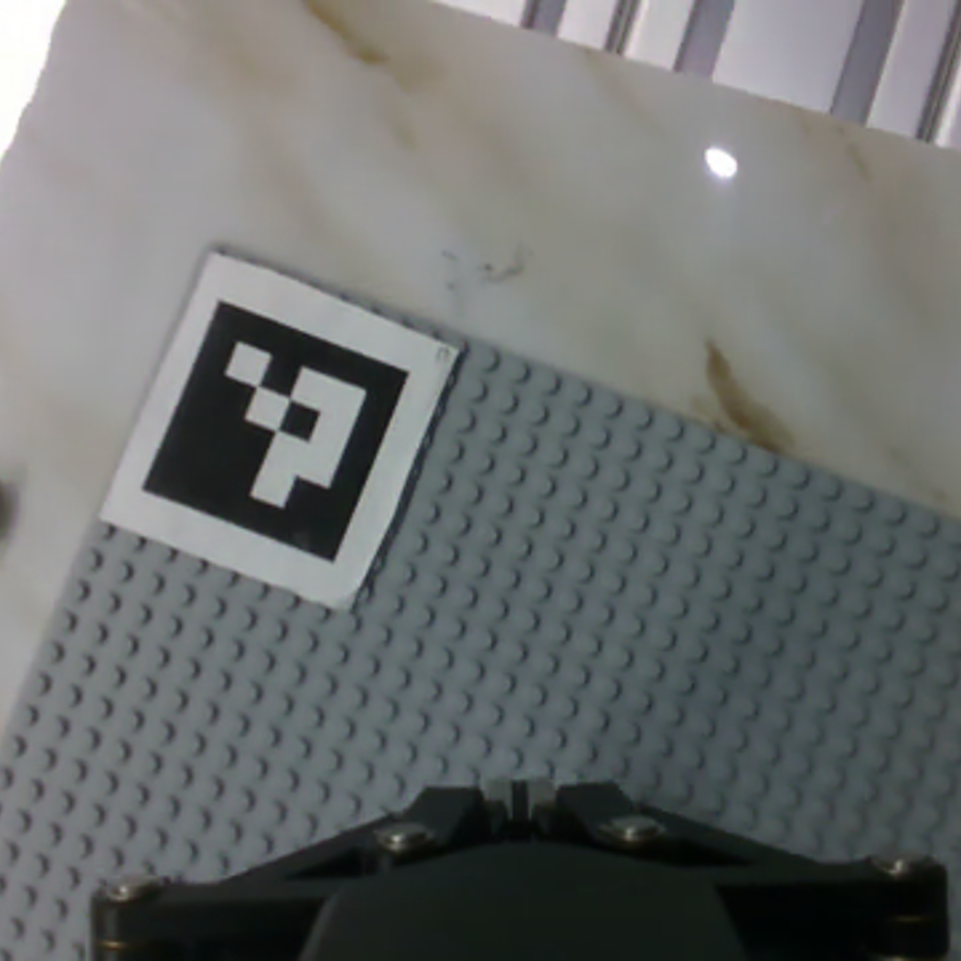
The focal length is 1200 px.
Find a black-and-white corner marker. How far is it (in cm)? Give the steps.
Position in the image: (300, 385)
Endpoints: (227, 563), (333, 298)
Size in the image = sqrt((333 - 227)^2 + (563 - 298)^2) = 285 px
Physical size ≈ 6.9 cm
Depth = focal length * physical size / size in the image = 1200 * 6.9 / 285 = 29.1 cm
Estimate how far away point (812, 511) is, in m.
0.287
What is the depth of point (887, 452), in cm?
28.9
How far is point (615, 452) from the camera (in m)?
0.291
